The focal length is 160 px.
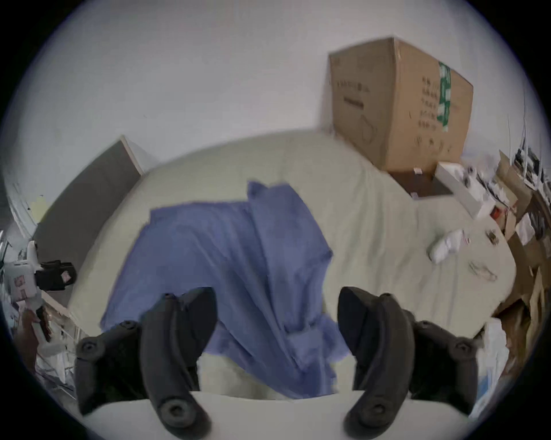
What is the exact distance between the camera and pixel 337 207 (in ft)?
1.344

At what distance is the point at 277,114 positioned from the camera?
874mm

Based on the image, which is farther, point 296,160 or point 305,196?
point 296,160

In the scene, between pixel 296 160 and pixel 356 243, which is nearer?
pixel 356 243

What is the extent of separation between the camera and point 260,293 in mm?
248

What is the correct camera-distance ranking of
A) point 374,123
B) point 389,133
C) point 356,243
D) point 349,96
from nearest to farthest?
point 356,243 → point 389,133 → point 374,123 → point 349,96

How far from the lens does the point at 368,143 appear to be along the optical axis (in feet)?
1.859

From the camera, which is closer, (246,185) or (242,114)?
(246,185)

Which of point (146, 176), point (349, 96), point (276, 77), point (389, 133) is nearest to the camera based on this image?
point (389, 133)

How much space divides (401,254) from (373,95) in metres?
0.562

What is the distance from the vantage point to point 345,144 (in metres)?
0.683

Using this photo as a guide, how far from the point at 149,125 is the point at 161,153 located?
23.7 cm

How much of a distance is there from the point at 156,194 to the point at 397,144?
3.382 ft

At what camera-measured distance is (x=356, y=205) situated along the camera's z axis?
0.406m

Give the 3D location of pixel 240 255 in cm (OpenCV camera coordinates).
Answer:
(-6.6, 6.6, 29.6)

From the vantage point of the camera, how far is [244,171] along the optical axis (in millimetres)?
607

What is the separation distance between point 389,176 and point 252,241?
0.528 m

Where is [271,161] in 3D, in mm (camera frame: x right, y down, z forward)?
(-18, -239, 632)

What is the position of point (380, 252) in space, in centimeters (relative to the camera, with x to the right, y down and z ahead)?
(22.8, 7.1, 30.3)

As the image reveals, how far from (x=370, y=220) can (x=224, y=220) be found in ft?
1.191

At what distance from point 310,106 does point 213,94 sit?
598 millimetres

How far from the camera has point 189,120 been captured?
0.838 metres

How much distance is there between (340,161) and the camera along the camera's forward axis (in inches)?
22.66
